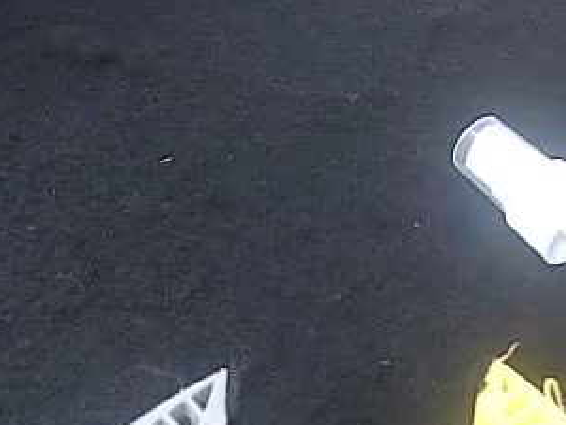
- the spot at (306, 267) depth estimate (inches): 8.5
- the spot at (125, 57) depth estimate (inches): 11.0
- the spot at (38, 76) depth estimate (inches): 10.7
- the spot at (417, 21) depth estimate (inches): 11.3
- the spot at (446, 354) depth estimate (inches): 7.8
